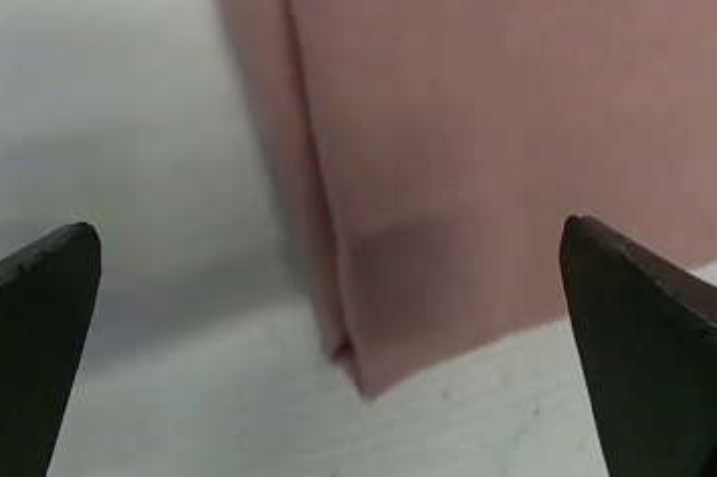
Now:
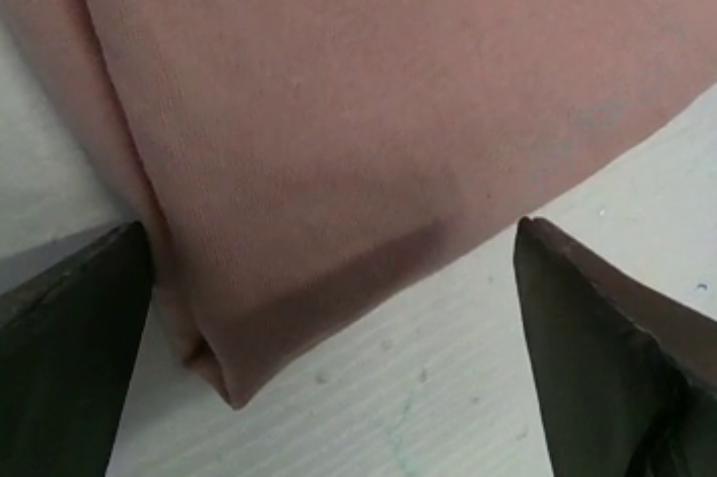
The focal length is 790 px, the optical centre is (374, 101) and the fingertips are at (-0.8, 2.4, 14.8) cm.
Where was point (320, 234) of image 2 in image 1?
[453, 270]
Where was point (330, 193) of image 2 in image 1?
[466, 239]
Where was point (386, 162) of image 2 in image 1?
[517, 220]
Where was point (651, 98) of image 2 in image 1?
out of view
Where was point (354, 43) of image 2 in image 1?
[505, 119]
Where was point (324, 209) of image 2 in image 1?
[459, 251]
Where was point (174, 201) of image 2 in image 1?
[344, 229]
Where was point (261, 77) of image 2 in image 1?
[424, 138]
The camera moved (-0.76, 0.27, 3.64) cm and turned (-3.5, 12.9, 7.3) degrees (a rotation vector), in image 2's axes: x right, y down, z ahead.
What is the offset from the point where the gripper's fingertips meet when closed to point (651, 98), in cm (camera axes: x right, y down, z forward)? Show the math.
Same point in image 1: out of view, so can't triangulate
Estimated depth ≈ 21.0 cm
Right of the camera = (x - centre x) × depth / focal length = (651 - 374) × 21.0 / 790 = 7.4 cm
Down from the camera = (y - centre y) × depth / focal length = (98 - 101) × 21.0 / 790 = -0.1 cm
From the fingertips = (right, down, depth) - fingertips = (7.4, -0.1, 21.0) - (-0.8, 2.4, 14.8) = (8.2, -2.5, 6.2) cm
If I closed now, would that point be between the fingertips? no
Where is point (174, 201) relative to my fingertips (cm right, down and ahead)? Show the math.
Same point in image 1: (344, 229)
Lens distortion: small
Corrected for the turn = (344, 229) rotated by (3.5, -12.9, -7.3) degrees = (177, 198)
Parallax in x = 177 - 174 = 3 px, too small to triangulate
Estimated depth ≈ 14.2 cm
Right of the camera = (x - centre x) × depth / focal length = (174 - 374) × 14.2 / 790 = -3.6 cm
Down from the camera = (y - centre y) × depth / focal length = (201 - 101) × 14.2 / 790 = 1.8 cm
From the fingertips = (right, down, depth) - fingertips = (-3.6, 1.8, 14.2) - (-0.8, 2.4, 14.8) = (-2.8, -0.6, -0.6) cm
If I closed now, would that point be between the fingertips? maybe
